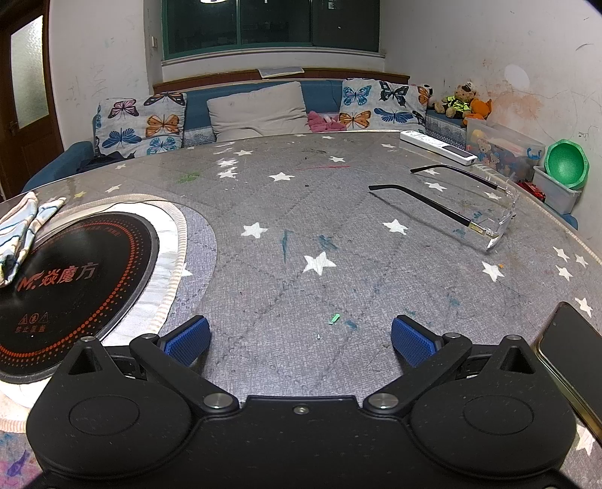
Operator: Distance of the spot at x=512, y=272 relative to the spot at x=119, y=267? (in cm)
Robot: 32.2 cm or so.
Operator: What is the distance between the camera and the spot at x=374, y=34? (in cm)
Robot: Around 212.2 cm.
Operator: From where this photo was taken, how far away is the spot at x=119, y=267? (in cm)
Robot: Roughly 19.7 cm from the viewpoint.
Operator: Distance of the spot at x=227, y=92 from the lens? (in cm)
Robot: Somewhere near 152.6 cm.
Operator: Would the spot at x=293, y=321 be more than 6 cm from the camera in this shot? Return a boolean.
Robot: True
Operator: distance from camera to the spot at x=252, y=129? (in cm)
Robot: 151.5 cm or so.
Operator: what is distance between the spot at x=252, y=129 and the spot at x=293, y=321
(in cm)
Robot: Straight line: 158.7 cm.
